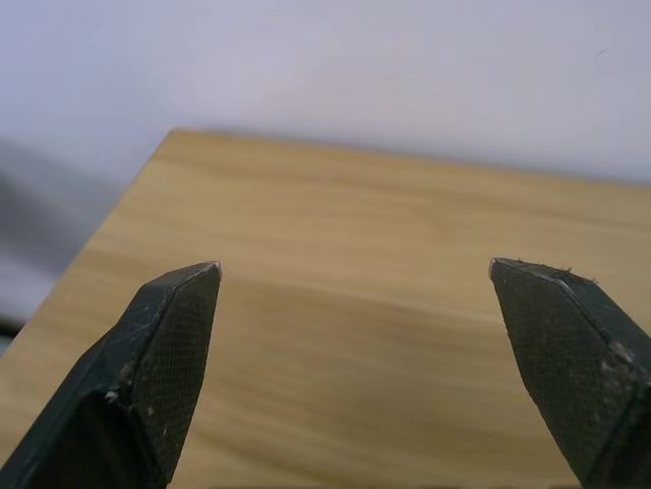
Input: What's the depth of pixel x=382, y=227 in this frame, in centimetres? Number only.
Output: 21.7
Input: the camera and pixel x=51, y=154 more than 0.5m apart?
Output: No.
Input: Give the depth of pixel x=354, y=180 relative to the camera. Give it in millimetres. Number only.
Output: 248
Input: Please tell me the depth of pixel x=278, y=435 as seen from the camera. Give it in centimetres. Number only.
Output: 13.4
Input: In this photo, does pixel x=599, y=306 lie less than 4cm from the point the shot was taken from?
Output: No.
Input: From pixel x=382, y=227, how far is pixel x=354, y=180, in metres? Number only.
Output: 0.045
